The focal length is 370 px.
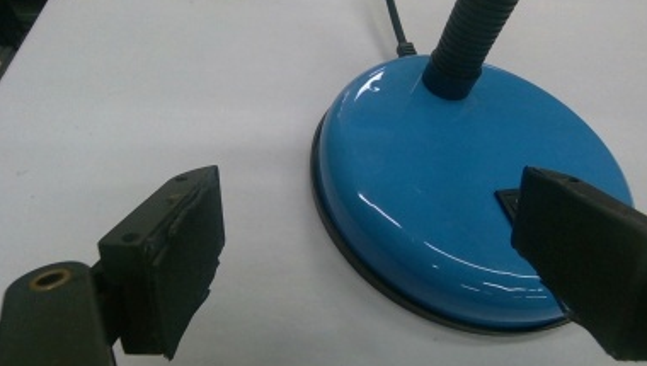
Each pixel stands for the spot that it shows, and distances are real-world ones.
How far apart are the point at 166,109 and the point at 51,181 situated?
0.184ft

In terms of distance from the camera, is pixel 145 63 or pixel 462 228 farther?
pixel 145 63

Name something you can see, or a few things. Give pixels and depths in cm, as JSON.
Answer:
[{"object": "small dark switch", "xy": [508, 203], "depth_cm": 13.6}]

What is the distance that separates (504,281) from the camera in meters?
0.121

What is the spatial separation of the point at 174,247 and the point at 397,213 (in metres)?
0.082

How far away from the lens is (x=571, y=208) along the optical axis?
0.256ft

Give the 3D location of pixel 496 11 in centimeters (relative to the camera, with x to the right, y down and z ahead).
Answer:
(6.7, -6.6, 14.0)

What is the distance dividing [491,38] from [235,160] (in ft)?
0.393

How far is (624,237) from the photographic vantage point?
66 mm

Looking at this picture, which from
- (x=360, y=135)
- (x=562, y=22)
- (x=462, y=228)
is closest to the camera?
(x=462, y=228)

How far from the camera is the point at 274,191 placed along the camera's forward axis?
0.157m

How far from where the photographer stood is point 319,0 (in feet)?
0.843

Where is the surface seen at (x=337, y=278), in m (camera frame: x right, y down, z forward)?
(0.005, 0.035, 0.138)

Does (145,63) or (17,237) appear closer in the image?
(17,237)

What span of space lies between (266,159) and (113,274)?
0.353ft

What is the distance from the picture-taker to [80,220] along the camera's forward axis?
0.139 m

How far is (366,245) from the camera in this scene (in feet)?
0.435

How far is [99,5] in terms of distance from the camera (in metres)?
0.222
